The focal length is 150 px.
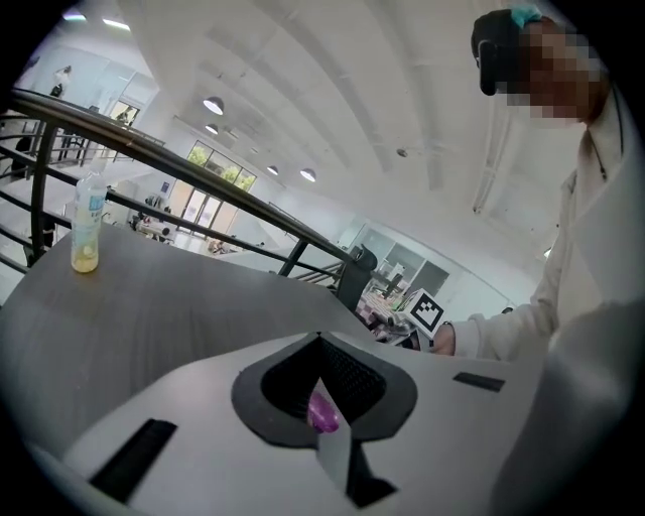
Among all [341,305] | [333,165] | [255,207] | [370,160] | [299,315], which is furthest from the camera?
[333,165]

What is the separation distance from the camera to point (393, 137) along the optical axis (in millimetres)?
2604

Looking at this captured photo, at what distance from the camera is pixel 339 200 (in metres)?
4.771

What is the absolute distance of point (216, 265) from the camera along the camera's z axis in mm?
479

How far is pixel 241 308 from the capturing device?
1.265ft

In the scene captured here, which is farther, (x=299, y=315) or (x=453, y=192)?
(x=453, y=192)

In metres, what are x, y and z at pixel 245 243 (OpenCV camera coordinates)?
(-0.370, -0.060, 0.727)

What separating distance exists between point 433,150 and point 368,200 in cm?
215.1

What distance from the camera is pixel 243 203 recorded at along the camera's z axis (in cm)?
61.0

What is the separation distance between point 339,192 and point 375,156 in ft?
5.490

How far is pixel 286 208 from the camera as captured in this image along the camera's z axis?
6.449 metres

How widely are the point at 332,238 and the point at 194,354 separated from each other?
4789mm

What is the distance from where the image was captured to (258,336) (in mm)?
337

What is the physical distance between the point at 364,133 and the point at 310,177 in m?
1.946

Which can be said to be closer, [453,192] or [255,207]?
[255,207]

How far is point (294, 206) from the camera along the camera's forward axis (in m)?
6.209

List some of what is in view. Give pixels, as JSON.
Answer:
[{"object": "eggplant", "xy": [324, 413]}]

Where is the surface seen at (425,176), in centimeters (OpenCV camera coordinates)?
(253.9, -185.6, 291.0)
